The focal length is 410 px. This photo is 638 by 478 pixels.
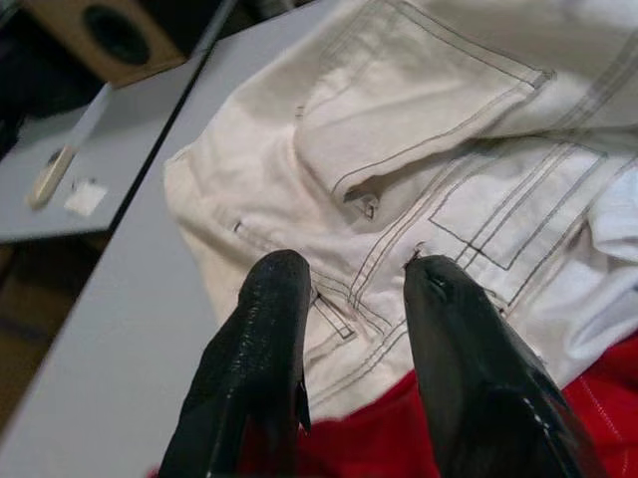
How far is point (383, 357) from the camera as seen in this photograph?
0.222 metres

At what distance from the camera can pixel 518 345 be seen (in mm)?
64

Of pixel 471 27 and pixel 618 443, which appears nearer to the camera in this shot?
pixel 618 443

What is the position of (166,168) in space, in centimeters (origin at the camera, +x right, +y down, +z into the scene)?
(-18.0, -8.4, 48.1)

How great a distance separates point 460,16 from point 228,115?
0.803ft

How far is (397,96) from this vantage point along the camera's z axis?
0.265 metres

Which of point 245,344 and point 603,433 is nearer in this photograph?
point 245,344

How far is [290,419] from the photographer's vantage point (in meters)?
0.062

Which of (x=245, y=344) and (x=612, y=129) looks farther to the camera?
(x=612, y=129)

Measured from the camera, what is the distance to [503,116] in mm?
214

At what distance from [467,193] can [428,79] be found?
0.264ft

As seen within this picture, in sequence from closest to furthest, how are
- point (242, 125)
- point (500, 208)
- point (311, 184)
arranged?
point (500, 208), point (311, 184), point (242, 125)

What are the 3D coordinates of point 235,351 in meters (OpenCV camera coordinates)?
(-0.013, 0.018, 0.064)

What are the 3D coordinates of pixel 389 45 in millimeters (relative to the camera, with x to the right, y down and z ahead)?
(50, -137, 285)

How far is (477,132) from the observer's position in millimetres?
218

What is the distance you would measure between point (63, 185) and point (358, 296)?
70.9 cm

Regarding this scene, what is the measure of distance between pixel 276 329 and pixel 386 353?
0.549 ft

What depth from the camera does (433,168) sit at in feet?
0.786

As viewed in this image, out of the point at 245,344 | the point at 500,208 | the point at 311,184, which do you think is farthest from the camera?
the point at 311,184

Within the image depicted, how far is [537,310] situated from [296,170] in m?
0.192

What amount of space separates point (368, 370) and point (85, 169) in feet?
2.312

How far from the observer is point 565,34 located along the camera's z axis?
0.193 m

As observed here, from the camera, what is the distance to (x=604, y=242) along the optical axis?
0.583 ft
